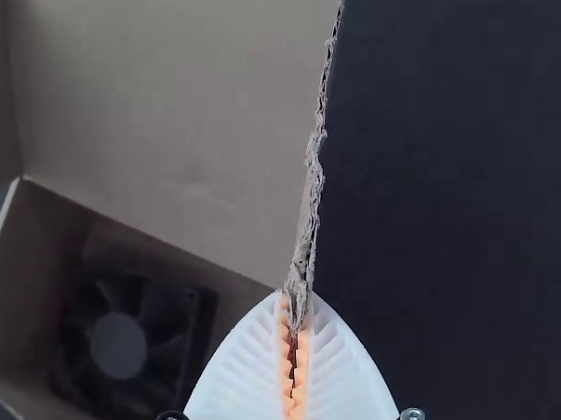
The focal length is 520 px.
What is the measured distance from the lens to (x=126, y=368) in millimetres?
281

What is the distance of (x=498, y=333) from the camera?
0.883ft

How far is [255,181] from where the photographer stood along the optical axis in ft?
0.668

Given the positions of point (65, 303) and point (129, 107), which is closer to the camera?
point (129, 107)

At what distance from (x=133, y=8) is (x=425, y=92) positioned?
199 millimetres

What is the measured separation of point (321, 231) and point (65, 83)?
6.73 inches

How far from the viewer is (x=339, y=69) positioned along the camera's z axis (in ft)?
1.079

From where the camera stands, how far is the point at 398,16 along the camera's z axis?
1.087 ft

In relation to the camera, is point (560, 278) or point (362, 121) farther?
point (362, 121)

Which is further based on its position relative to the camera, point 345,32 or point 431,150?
point 345,32

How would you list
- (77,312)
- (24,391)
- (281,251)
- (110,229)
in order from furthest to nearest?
(110,229) > (77,312) > (24,391) > (281,251)

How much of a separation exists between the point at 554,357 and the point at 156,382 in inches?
9.46

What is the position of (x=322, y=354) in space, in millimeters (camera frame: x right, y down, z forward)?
(10, 35, 120)

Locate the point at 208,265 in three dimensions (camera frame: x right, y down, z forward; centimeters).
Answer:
(-4.4, 3.4, 31.2)

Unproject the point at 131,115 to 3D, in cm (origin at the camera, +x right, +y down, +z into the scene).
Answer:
(-6.5, -4.2, 21.4)

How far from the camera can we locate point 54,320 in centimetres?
31.3

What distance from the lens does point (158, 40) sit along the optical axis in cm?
19.3

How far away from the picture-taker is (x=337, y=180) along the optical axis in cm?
31.0

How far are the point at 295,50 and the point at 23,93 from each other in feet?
0.482

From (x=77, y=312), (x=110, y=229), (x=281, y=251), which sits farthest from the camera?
(x=110, y=229)

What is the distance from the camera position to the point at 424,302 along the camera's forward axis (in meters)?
0.283

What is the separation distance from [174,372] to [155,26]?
0.191 m

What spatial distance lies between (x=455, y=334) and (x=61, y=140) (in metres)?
0.240
